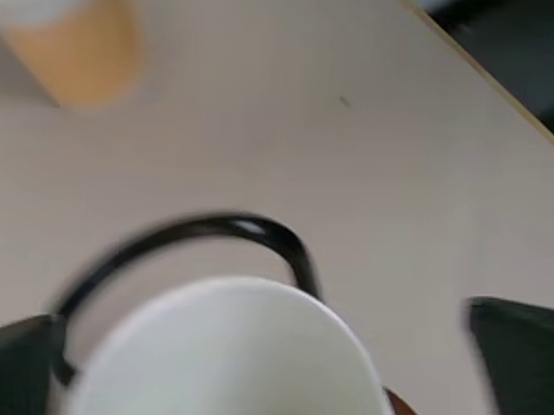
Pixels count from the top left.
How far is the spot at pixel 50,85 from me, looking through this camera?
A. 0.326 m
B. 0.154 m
A. 0.326 m
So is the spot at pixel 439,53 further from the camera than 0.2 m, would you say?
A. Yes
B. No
A. Yes
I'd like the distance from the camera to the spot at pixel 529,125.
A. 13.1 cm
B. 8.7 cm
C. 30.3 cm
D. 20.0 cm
C. 30.3 cm
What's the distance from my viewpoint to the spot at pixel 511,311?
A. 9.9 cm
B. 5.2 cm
A. 9.9 cm
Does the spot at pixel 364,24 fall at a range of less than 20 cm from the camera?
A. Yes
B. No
B. No
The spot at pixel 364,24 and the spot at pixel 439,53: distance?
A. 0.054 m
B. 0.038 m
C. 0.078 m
B. 0.038 m
